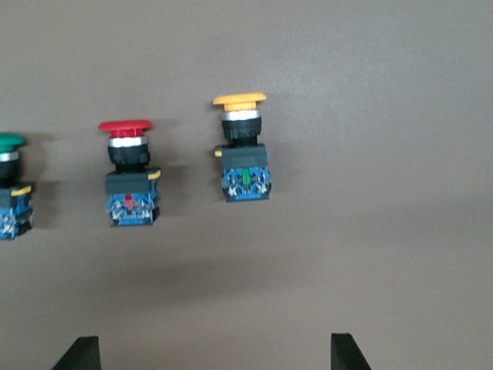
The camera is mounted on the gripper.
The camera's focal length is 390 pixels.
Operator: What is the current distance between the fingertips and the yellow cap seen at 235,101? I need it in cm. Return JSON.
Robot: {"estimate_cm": 17.1}
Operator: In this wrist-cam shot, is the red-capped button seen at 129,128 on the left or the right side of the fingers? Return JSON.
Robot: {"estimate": "left"}
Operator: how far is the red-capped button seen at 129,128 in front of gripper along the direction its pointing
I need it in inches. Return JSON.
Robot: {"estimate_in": 5.0}
